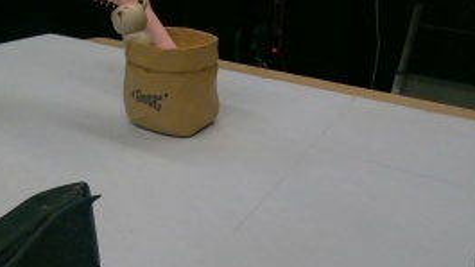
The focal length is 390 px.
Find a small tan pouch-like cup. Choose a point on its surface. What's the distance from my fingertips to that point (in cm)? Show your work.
Where the fingertips would meet: pixel (284, 214), depth ≈ 11.2 cm
Small tan pouch-like cup: pixel (171, 76), depth ≈ 30.7 cm
Forward = object depth - fingertip depth = 30.7 - 11.2 = 19.5 cm
Right of the fingertips ≈ -7.3 cm
Down from the fingertips ≈ -9.5 cm
Total distance = √(forward² + right² + down²) = √(19.5² + (-7.3)² + (-9.5)²) = 22.9 cm
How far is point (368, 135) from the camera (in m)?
0.356
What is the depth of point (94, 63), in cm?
50.8
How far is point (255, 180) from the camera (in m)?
0.285
